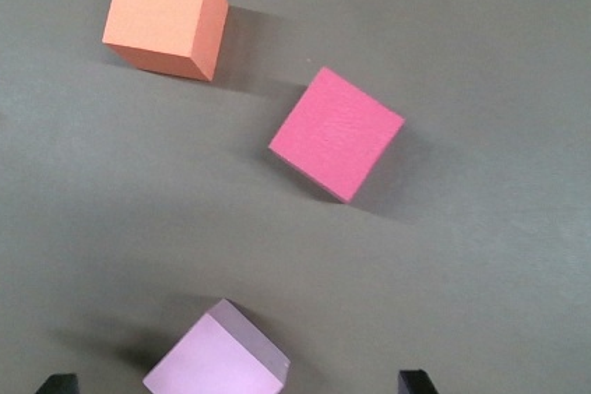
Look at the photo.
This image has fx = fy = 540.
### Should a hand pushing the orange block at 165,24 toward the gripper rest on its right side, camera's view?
no

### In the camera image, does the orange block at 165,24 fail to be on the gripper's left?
no

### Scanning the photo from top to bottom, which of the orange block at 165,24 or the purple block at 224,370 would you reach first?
the orange block

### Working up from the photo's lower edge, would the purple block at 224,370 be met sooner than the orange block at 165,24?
yes

